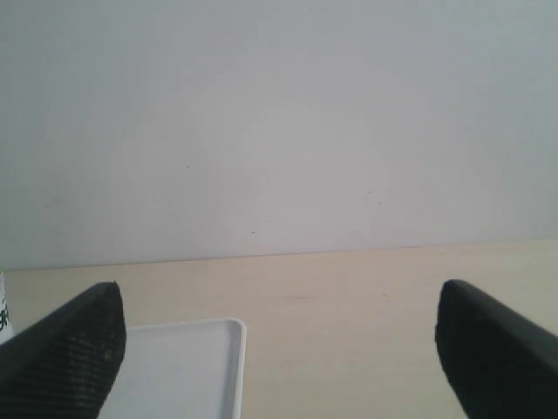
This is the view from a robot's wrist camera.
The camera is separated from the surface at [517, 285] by 22.8 inches.
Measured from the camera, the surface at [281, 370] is 18.1 inches away.
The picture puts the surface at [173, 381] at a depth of 18.1 inches.
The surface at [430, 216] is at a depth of 27.2 inches.
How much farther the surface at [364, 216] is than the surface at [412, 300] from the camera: 5.3 inches.
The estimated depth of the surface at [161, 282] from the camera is 26.9 inches.
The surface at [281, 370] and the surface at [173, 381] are 4.5 inches apart.
